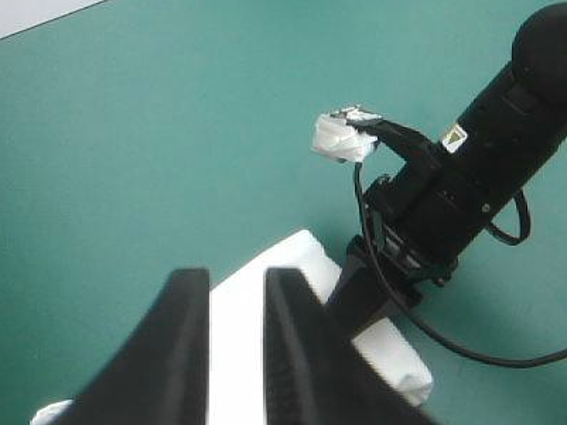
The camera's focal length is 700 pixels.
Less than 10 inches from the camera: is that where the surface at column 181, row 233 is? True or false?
false

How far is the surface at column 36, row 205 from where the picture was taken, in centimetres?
about 55.8 centimetres

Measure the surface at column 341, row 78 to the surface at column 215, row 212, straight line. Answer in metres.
about 0.176 metres

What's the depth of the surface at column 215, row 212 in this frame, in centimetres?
about 56.1 centimetres

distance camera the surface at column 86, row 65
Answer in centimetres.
about 62.6 centimetres

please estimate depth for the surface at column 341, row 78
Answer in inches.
about 24.8 inches

